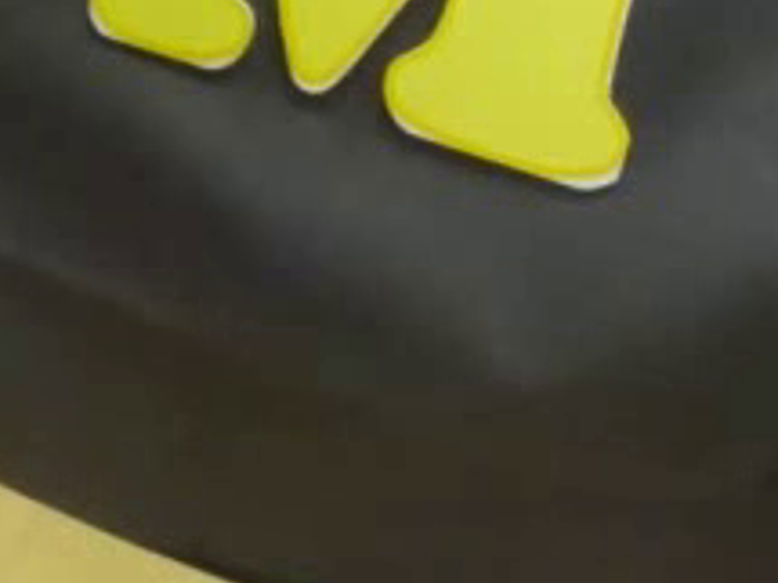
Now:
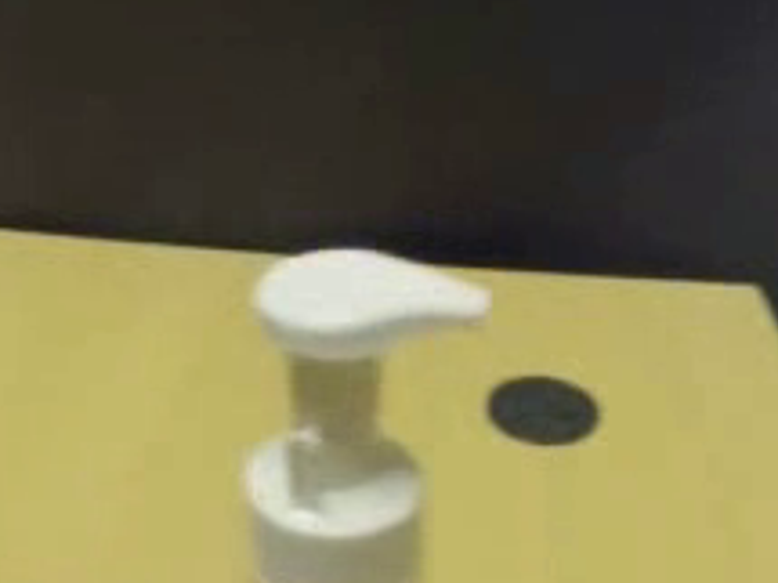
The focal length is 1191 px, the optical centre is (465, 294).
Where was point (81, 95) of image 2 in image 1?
[368, 523]
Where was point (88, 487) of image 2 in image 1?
out of view
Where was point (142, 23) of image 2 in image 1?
[448, 480]
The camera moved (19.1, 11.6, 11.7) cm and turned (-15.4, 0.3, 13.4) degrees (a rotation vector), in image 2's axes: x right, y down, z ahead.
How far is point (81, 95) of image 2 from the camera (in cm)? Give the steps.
In image 1: (368, 523)
Lens distortion: too large to triangulate
Depth by eye ≈ 72.6 cm
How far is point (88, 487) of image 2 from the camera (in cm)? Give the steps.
In image 1: out of view, so can't triangulate
Depth by eye ≈ 50.9 cm
